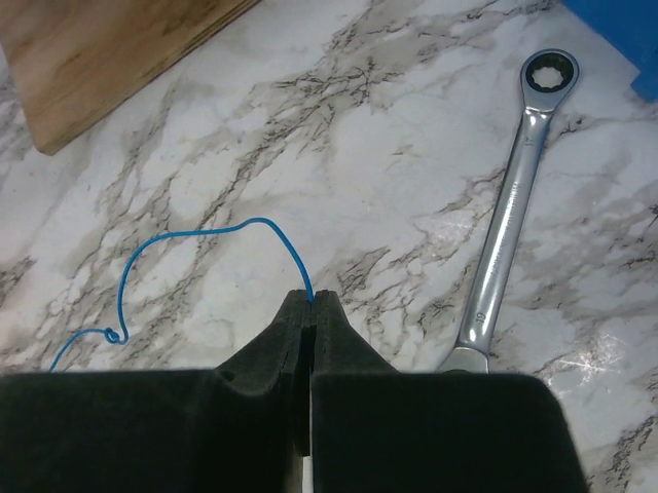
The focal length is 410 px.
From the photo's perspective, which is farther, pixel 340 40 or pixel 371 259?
pixel 340 40

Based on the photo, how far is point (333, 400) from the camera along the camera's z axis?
0.032 metres

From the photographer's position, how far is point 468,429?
0.031 metres

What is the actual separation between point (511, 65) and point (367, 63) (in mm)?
96

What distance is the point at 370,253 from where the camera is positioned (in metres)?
0.267

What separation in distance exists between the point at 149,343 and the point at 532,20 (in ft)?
1.150

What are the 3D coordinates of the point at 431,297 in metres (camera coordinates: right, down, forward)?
(0.062, 0.030, 0.253)

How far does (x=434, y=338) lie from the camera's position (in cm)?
24.9

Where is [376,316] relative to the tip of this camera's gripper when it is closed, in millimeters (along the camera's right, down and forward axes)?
(35, 24, 111)

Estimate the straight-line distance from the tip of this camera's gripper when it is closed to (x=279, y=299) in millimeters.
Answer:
136

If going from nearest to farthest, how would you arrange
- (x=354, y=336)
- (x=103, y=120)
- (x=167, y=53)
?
(x=354, y=336) < (x=167, y=53) < (x=103, y=120)

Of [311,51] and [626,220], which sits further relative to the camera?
[311,51]

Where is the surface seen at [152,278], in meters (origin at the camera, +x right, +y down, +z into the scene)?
(-0.139, 0.023, 0.313)

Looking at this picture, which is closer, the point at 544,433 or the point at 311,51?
the point at 544,433

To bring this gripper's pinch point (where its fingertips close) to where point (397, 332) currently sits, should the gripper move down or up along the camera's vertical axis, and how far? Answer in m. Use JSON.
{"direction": "down", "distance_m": 0.033}

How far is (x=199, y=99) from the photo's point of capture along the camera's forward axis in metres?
0.323

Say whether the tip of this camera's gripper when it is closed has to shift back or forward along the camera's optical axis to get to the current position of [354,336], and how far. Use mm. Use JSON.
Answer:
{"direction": "back", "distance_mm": 50}

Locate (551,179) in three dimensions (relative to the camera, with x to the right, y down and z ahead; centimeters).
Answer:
(13.3, -4.2, 24.2)

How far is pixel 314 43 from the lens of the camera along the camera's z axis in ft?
0.987

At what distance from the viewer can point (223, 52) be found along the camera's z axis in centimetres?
32.3

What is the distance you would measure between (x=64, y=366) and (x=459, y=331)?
0.309 metres

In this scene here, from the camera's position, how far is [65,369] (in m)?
0.325

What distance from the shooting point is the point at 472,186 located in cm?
25.5

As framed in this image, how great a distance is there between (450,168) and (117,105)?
0.932ft

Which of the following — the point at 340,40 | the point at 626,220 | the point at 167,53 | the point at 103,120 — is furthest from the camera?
the point at 103,120

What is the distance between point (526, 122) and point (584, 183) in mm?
50

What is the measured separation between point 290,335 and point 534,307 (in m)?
0.188
